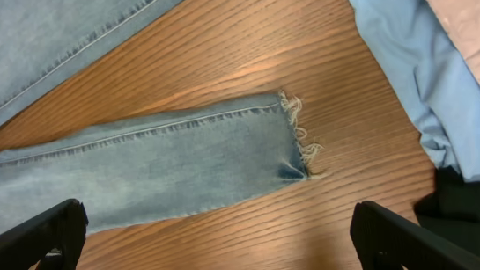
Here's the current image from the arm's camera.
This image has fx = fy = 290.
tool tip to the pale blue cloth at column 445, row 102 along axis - 195 mm
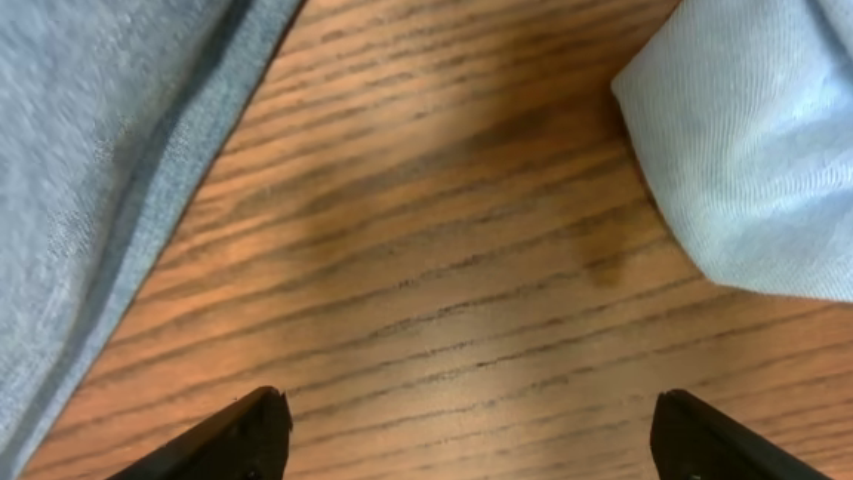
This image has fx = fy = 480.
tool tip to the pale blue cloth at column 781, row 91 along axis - 26 mm
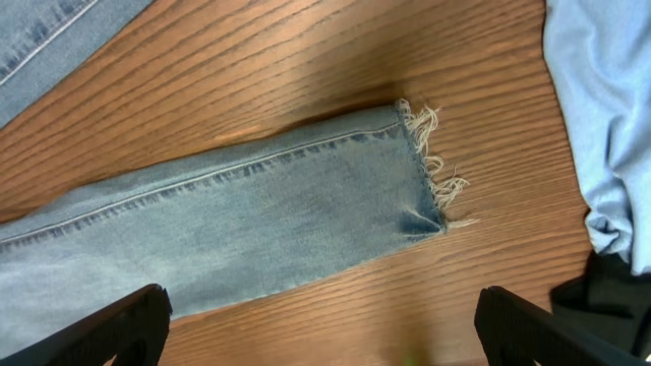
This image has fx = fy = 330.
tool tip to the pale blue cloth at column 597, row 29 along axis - 147 mm
